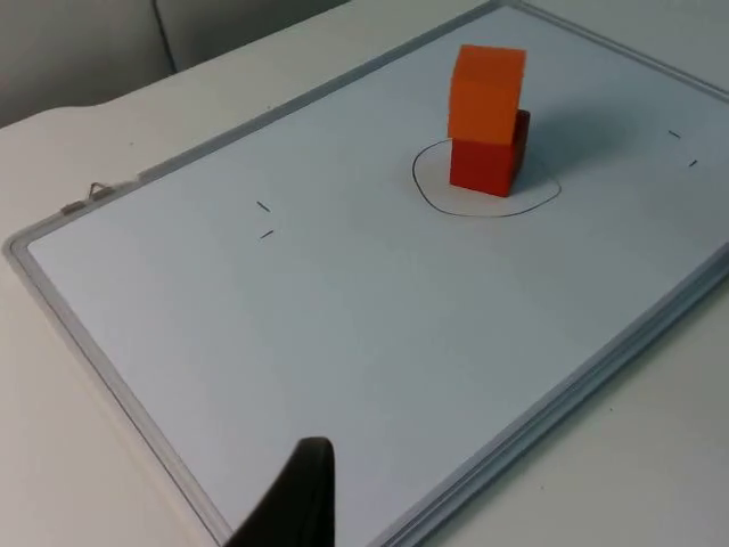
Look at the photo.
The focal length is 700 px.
Measured against the board @ (269, 295), the orange cube @ (486, 73) falls to the right in the image.
The answer for where the orange cube @ (486, 73) is vertically in the image relative to the board @ (269, 295) is up.
